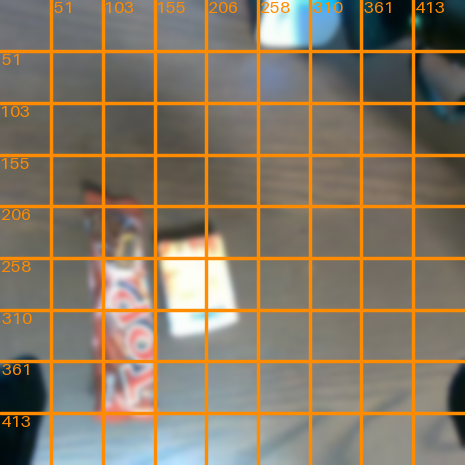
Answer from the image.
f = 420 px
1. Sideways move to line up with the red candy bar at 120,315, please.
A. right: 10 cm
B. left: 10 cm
B.
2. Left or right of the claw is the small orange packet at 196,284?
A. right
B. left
B.
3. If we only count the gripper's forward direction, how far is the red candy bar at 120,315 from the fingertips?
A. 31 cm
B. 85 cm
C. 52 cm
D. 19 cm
D.
